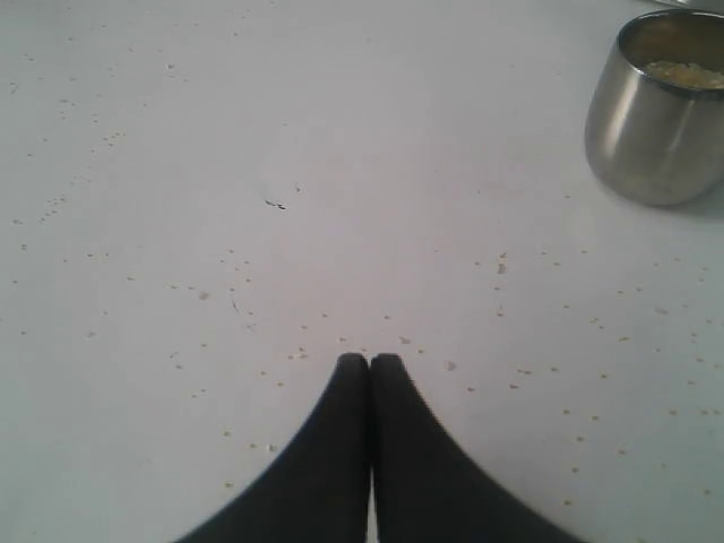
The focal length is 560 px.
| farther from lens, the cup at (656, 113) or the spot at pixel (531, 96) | the spot at pixel (531, 96) |
